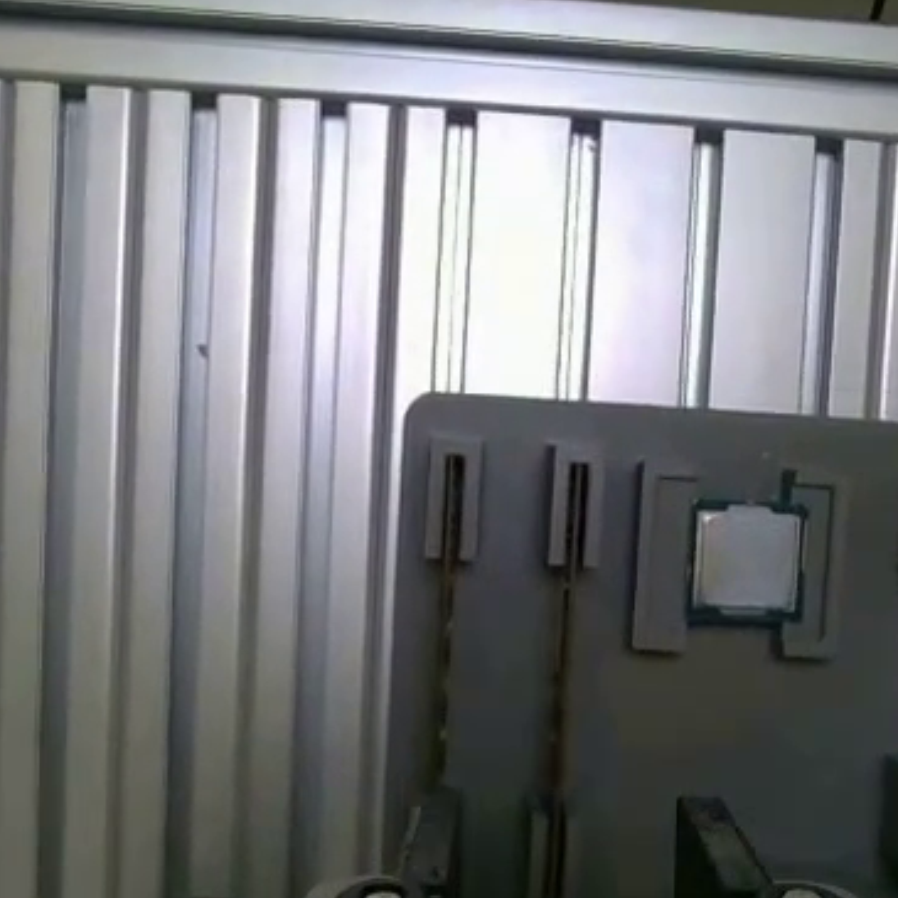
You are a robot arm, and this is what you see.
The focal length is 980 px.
1. Could you tell me the width of the small square silver processor?
3.3 centimeters
